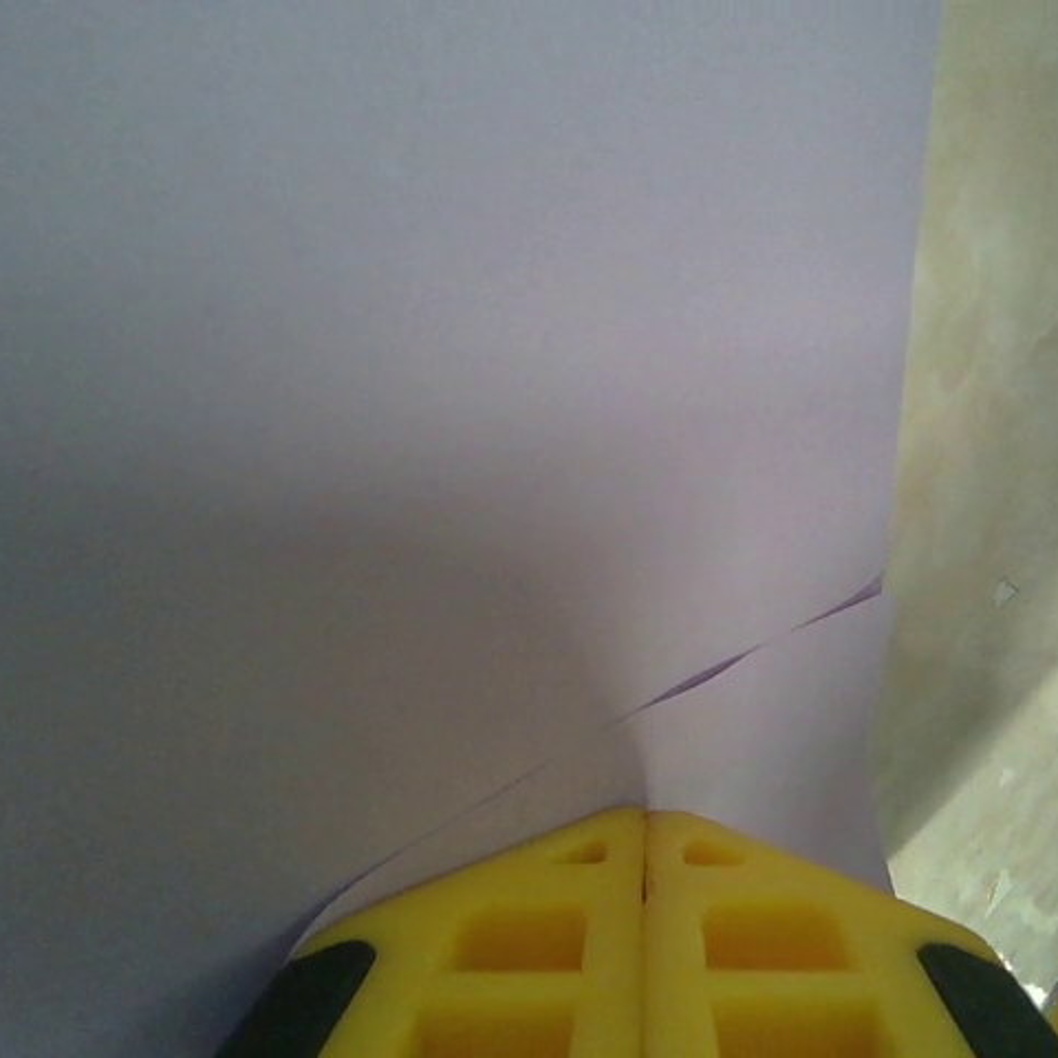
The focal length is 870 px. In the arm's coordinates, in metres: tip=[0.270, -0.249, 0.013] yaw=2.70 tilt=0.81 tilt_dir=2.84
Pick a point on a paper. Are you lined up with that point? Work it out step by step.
Paper: pixel (422, 391)
Going straight down, the gripper lands at: (629, 843)
Error right in the image ≈ -0.022 m
Error up in the image ≈ 0.054 m
Image right, in the arm's axes = (cos(yaw), sin(yaw)) = (cos(2.70), sin(2.70)) = (-0.904, 0.427)
Image up, in the arm's axes = (-sin(yaw), cos(yaw)) = (-0.427, -0.904)
Move = error right · image right + error up · image up = -0.022 · (-0.904, 0.427) + 0.054 · (-0.427, -0.904) = (-0.003, -0.058) m
Target = tip + move = (0.270, -0.249) + (-0.003, -0.058) = (0.267, -0.307) m
Distance to move = √((-0.003)² + (-0.058)²) = 0.058 m
Lined up (within 0.02 m)? 0.058 ≥ 0.02, so no
